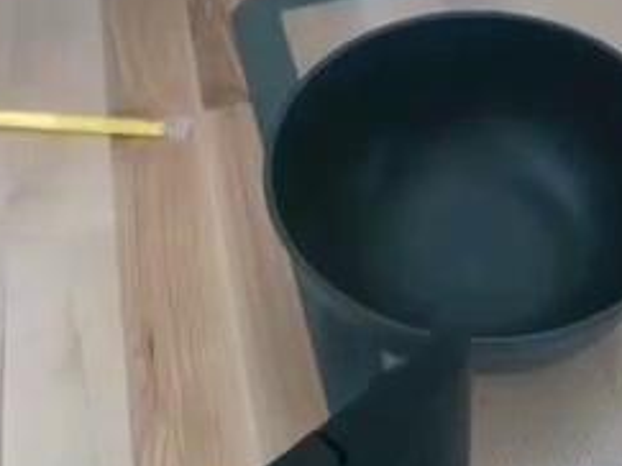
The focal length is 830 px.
What's the depth of the spot at (316, 446) in this frame (mm)? A rough figure will do. Reply in plain English.
Answer:
The depth is 74mm.
What's the depth of the black bowl at (485, 198) in this frame (mm)? A rough figure will do. Reply in plain English.
Answer:
The depth is 336mm.
What's the depth of the spot at (441, 93) in this frame (mm)? A rough figure will do. Reply in plain English.
Answer:
The depth is 326mm.
What's the depth of the spot at (305, 418) in this frame (mm)? A rough figure will do. Reply in plain English.
Answer:
The depth is 313mm.
What's the depth of the spot at (451, 65) in this frame (mm)? A rough figure will do. Reply in plain English.
Answer:
The depth is 322mm.
What's the depth of the spot at (216, 382) in this frame (mm)? A rough figure will do. Reply in plain English.
Answer:
The depth is 328mm.
Checking: how far is the black bowl at (485, 198) from the spot at (541, 288) (mm)? A rough figure will do. Reply in plain English.
Answer:
About 45mm.
How far away does the spot at (88, 352) sit from the point where this was shot (mm)? A rough figure will do. Reply in plain English.
Answer:
Estimated at 343mm.
